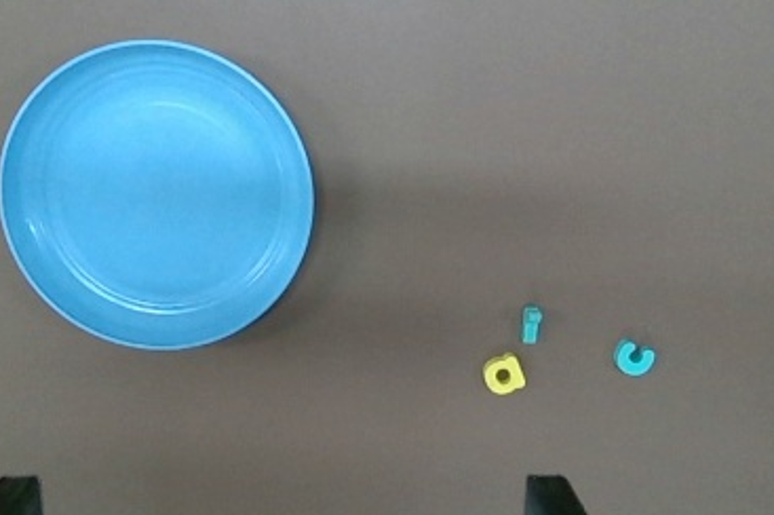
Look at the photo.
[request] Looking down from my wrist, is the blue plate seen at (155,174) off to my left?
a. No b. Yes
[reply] b.
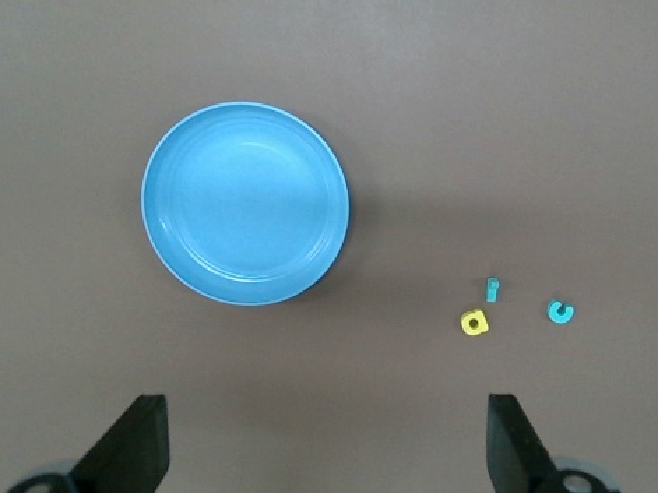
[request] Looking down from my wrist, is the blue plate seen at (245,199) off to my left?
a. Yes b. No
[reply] a.
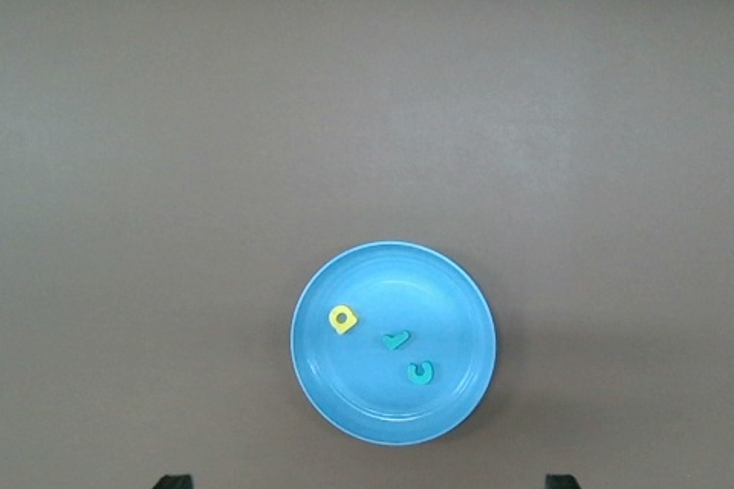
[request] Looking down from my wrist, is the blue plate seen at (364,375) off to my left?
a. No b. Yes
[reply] b.
